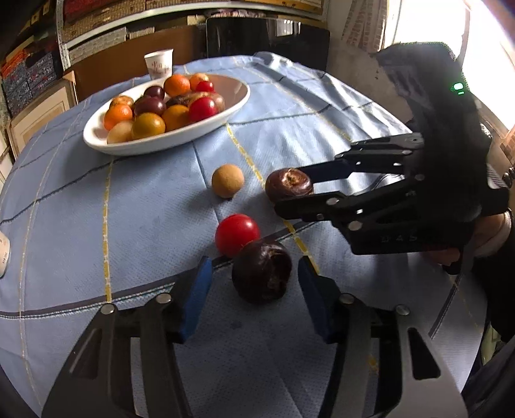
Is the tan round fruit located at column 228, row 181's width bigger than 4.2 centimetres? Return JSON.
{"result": false}
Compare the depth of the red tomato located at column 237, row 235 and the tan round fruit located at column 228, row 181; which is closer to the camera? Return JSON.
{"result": "red tomato"}
